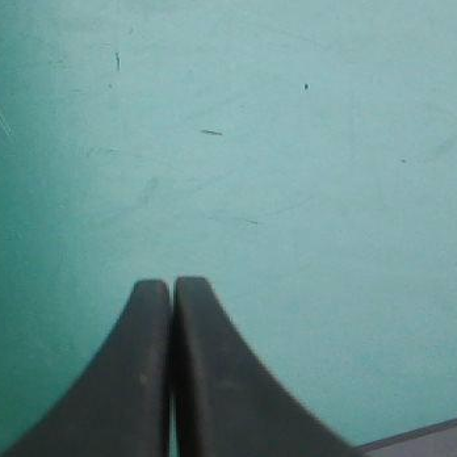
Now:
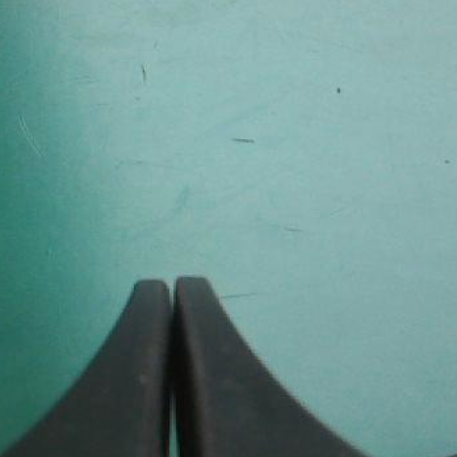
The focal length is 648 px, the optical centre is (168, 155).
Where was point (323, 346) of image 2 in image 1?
[275, 333]
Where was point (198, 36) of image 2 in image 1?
[173, 25]
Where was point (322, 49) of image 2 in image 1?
[293, 44]
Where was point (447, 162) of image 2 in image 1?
[403, 161]
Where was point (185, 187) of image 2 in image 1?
[153, 176]
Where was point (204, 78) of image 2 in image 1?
[176, 68]
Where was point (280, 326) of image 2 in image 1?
[236, 314]
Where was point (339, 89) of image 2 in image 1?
[307, 86]
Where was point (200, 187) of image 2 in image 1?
[167, 177]
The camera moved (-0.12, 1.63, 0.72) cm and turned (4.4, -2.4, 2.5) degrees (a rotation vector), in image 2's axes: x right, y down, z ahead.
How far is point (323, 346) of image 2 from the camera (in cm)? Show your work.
Same point in image 1: (275, 333)
Lens distortion: small
Without the rotation = (275, 333) rotated by (-4.4, 2.4, -2.5) degrees = (315, 384)
Shift in y = 384 - 346 = 38 px
Pixels from centre = 384 - 155 = 229 px
Depth = (focal length * move down - pixels from centre * move ahead) / shift = (648 * 1.63 - 229 * 0.72) / 38 = (1056.24 - 164.88) / 38 = 891.36 / 38 = 23.5 cm
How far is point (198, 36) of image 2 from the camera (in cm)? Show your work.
Same point in image 1: (173, 25)
Lens distortion: small
Without the rotation = (173, 25) rotated by (-4.4, 2.4, -2.5) degrees = (195, 75)
Shift in y = 75 - 36 = 39 px
Pixels from centre = 75 - 155 = -80 px
Depth = (focal length * move down - pixels from centre * move ahead) / shift = (648 * 1.63 - (-80) * 0.72) / 39 = (1056.24 - (-57.6)) / 39 = 1113.84 / 39 = 28.6 cm
